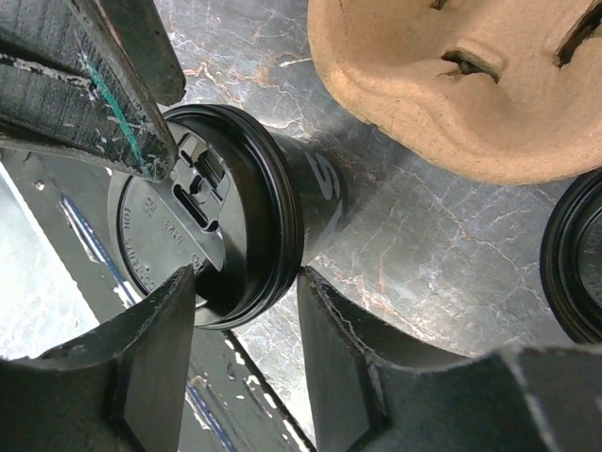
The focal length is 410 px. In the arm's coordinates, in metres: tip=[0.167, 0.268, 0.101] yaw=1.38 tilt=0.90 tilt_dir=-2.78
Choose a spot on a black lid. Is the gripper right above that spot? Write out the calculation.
Black lid: pixel (595, 265)
Spot straight below the gripper: (245, 274)
Gap right in the image ≈ 0.108 m
Gap up in the image ≈ 0.001 m
Image right, in the arm's axes = (cos(yaw), sin(yaw)) = (cos(1.38), sin(1.38)) = (0.190, 0.982)
Image up, in the arm's axes = (-sin(yaw), cos(yaw)) = (-0.982, 0.190)
Move = gap right × image right + gap up × image up = 0.108 × (0.190, 0.982) + 0.001 × (-0.982, 0.190) = (0.020, 0.106) m
Goal = tip + move = (0.167, 0.268) + (0.020, 0.106) = (0.187, 0.374) m
Distance to move = √(0.020² + 0.106²) = 0.108 m
Lined up (within 0.02 m)? 0.108 ≥ 0.02, so no
